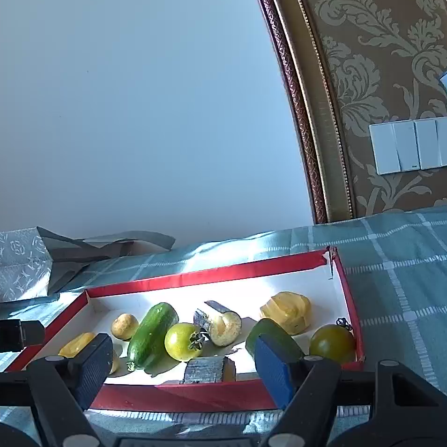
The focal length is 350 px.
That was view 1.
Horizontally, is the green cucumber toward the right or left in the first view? left
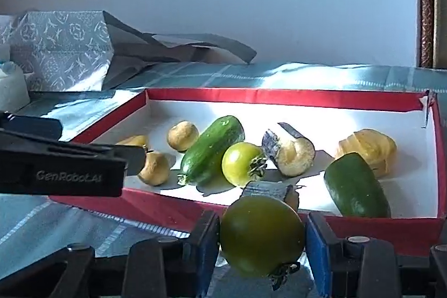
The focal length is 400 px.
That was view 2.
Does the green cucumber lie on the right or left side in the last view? right
